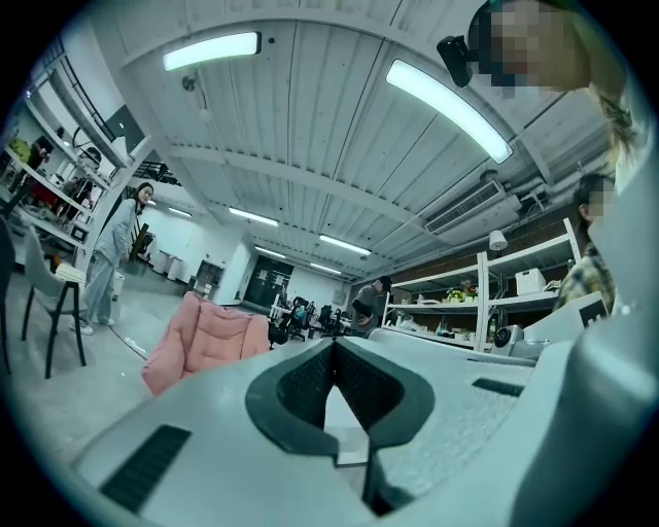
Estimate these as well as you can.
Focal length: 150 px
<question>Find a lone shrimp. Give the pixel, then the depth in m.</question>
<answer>No lone shrimp in view</answer>
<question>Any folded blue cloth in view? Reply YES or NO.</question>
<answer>NO</answer>
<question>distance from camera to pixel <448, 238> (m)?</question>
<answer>2.31 meters</answer>
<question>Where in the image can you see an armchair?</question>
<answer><201, 345></answer>
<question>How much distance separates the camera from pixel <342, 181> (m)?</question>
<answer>2.27 meters</answer>
